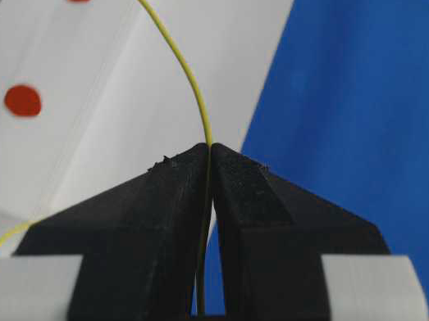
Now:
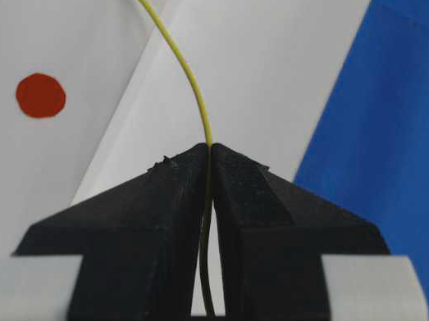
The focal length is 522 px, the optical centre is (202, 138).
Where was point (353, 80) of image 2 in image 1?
[306, 4]
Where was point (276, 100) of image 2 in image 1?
[249, 12]
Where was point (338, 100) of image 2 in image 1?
[296, 19]
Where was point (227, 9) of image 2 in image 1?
out of view
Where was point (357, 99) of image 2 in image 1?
[310, 19]
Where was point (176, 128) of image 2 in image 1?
[175, 29]
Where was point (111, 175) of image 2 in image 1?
[126, 63]
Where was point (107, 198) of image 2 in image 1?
on the gripper
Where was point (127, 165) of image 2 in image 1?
[139, 55]
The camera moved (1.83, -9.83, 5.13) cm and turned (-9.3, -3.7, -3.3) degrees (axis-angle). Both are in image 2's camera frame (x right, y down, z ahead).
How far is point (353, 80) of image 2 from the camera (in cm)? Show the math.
In image 1: (306, 4)
Lens distortion: small
Without the rotation = (306, 4) rotated by (9.3, 3.7, 3.3) degrees = (359, -86)
Shift in y = -86 - 80 = -166 px
Pixels from centre = -86 - 138 = -224 px
Depth = (focal length * move down - pixels from centre * move ahead) / shift = (522 * (-9.83) - (-224) * 5.13) / (-166) = (-5131.26 - (-1149.12)) / (-166) = -3982.14 / (-166) = 24.0 cm
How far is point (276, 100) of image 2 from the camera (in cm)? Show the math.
In image 1: (249, 12)
Lens distortion: small
Without the rotation = (249, 12) rotated by (9.3, 3.7, 3.3) degrees = (297, -80)
Shift in y = -80 - 100 = -180 px
Pixels from centre = -80 - 138 = -218 px
Depth = (focal length * move down - pixels from centre * move ahead) / shift = (522 * (-9.83) - (-218) * 5.13) / (-180) = (-5131.26 - (-1118.34)) / (-180) = -4012.92 / (-180) = 22.3 cm
